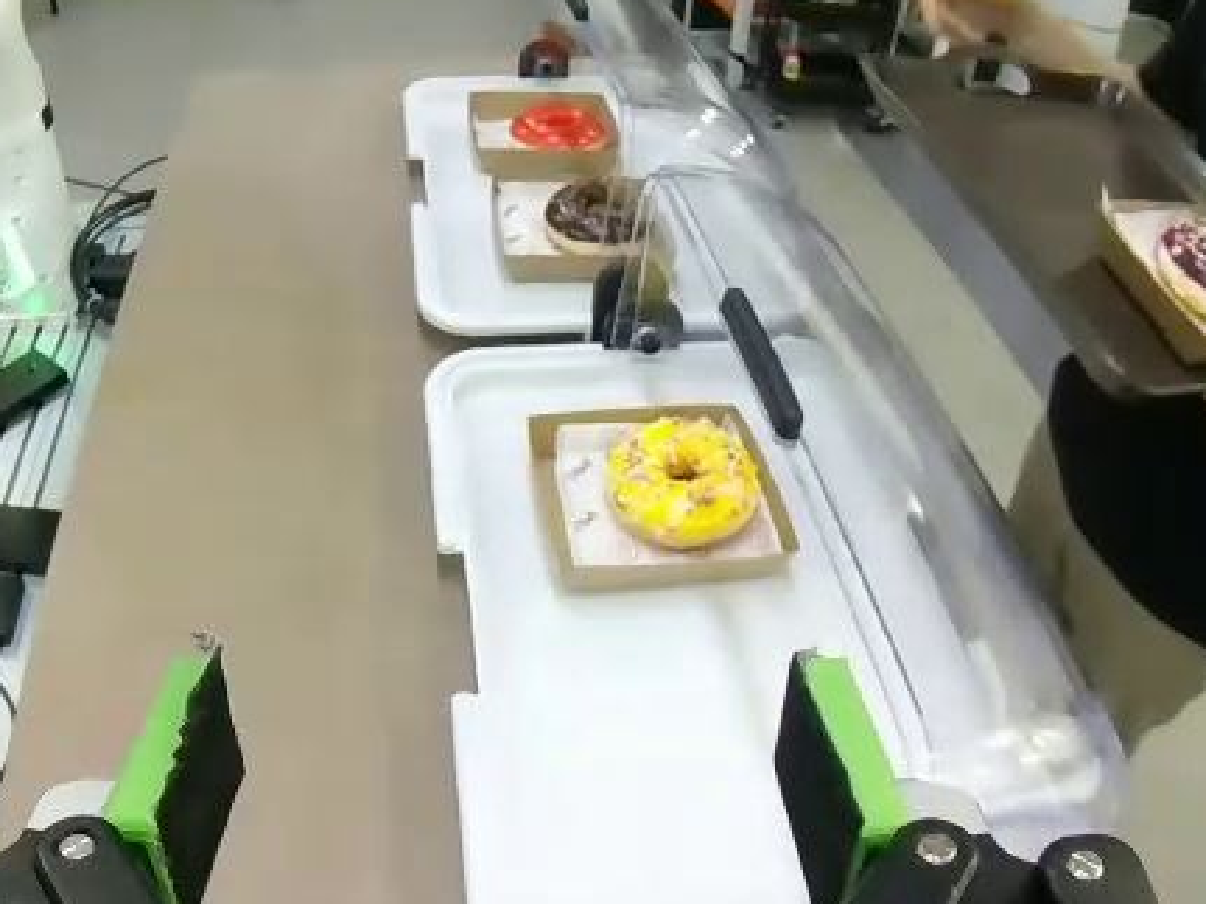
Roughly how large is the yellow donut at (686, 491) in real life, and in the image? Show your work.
Actual size ≈ 9.1 cm
Edge pixels: (608, 484), (756, 484)
Size in pixels = 756 - 608 = 148 px
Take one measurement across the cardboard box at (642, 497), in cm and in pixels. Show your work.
Actual size ≈ 14.7 cm
Edge pixels: (540, 506), (777, 486)
Size in pixels = √((777 - 540)² + (506 - 486)²) = 238 px
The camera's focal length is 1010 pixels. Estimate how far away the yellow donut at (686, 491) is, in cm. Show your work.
Distance = focal length × actual size / size in pixels = 1010 × 9.1 / 148 = 62.1 cm
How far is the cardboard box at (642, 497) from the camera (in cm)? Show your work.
Distance = focal length × actual size / size in pixels = 1010 × 14.7 / 238 = 62.4 cm
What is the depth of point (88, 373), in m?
0.959
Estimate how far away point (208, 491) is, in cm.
63.8
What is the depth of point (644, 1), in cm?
83.2
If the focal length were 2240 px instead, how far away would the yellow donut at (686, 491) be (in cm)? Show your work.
Distance = focal length × actual size / size in pixels = 2240 × 9.1 / 148 = 137.7 cm
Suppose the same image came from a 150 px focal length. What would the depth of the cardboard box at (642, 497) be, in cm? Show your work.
Distance = focal length × actual size / size in pixels = 150 × 14.7 / 238 = 9.3 cm
